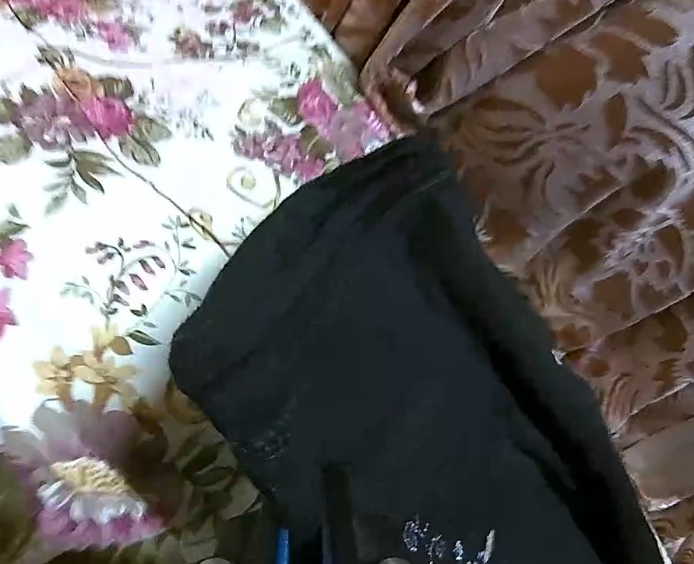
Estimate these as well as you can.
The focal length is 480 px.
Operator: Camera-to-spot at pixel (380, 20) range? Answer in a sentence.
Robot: In this image, the depth of the spot at pixel (380, 20) is roughly 39 centimeters.
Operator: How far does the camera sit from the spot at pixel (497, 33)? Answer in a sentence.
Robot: Looking through the camera, the spot at pixel (497, 33) is about 36 centimeters away.
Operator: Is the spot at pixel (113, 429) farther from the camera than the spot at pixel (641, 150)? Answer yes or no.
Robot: No
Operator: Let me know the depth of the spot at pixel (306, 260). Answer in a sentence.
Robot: Seen from the camera, the spot at pixel (306, 260) lies at a depth of 19 centimeters.
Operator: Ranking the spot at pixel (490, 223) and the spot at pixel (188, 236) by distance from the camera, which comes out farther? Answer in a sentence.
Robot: Of the spot at pixel (490, 223) and the spot at pixel (188, 236), the one sitting further away is the spot at pixel (490, 223).
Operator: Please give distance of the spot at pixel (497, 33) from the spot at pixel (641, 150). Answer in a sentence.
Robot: Taking depth into account, the spot at pixel (497, 33) and the spot at pixel (641, 150) are 15 centimeters apart.
